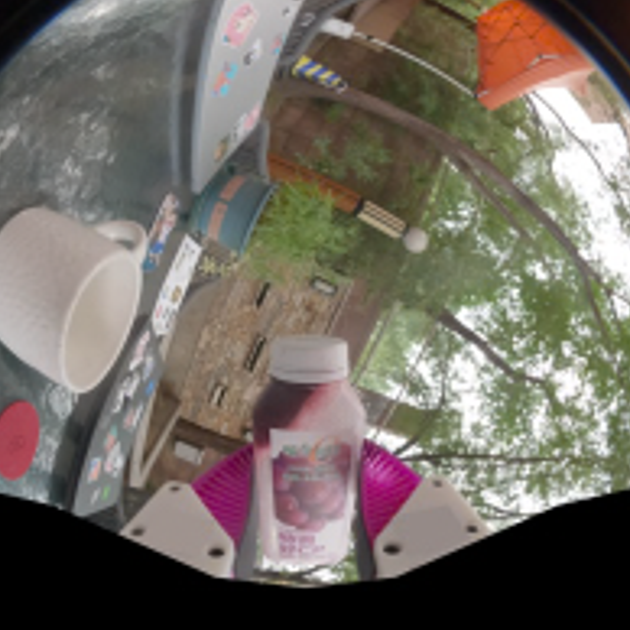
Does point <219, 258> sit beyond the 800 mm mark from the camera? no
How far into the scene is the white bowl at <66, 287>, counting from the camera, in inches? 4 in from the camera.
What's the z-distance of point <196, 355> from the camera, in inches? Its depth is about 125 in.
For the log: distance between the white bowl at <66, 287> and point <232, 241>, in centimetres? 38 cm or so.
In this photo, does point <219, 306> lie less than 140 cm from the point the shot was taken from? no
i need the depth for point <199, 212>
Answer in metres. Around 0.44 m.
